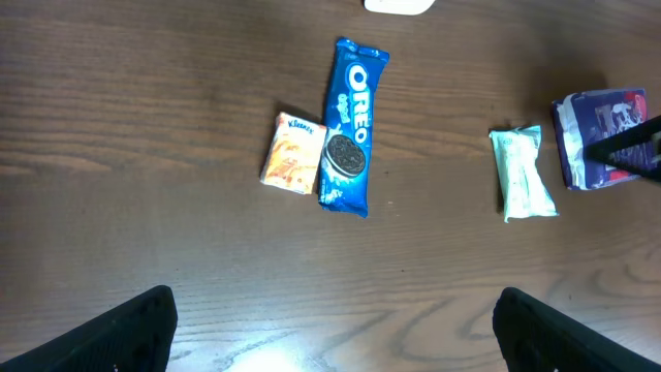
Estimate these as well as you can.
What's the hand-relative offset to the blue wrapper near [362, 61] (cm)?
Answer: Right: 3.4 cm, then up: 3.2 cm, then forward: 33.7 cm.
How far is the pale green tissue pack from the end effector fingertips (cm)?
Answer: Roughly 43.7 cm.
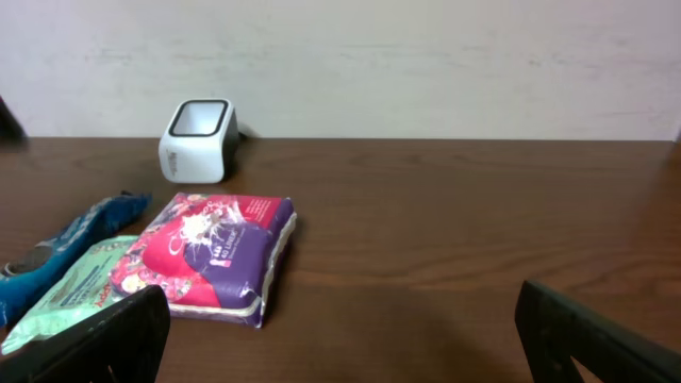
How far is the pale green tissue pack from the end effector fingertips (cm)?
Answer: Roughly 27.4 cm.
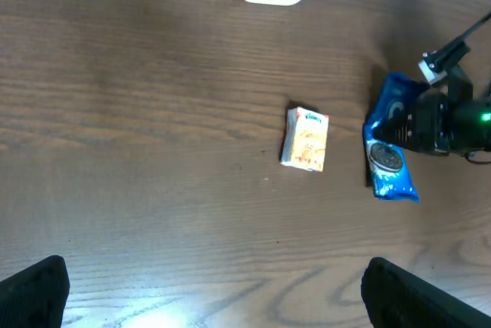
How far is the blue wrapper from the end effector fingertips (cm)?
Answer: Roughly 43.9 cm.
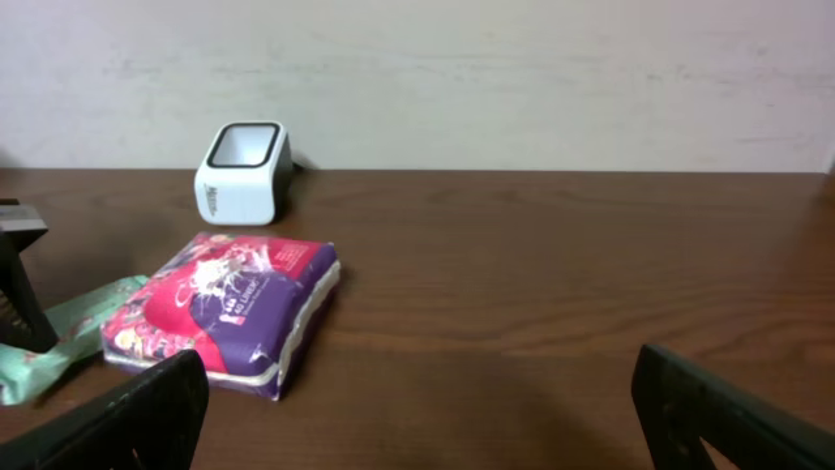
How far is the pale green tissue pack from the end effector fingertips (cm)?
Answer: Roughly 30.1 cm.
